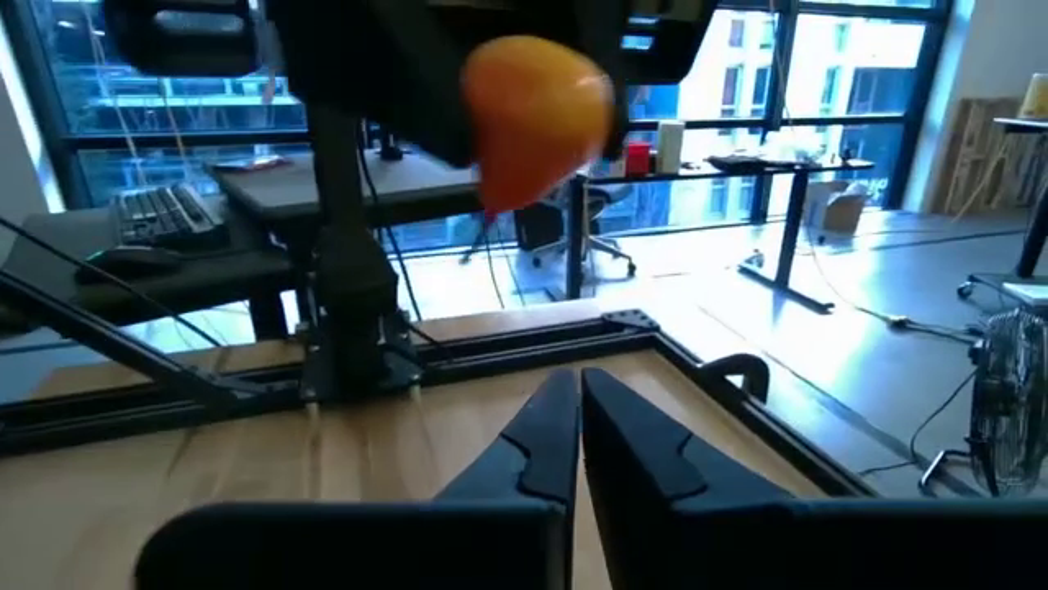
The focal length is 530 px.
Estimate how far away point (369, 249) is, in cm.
53.9
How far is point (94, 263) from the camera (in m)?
0.716
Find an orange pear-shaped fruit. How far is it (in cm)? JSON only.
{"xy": [536, 89], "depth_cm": 10.0}
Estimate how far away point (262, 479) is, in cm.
46.3
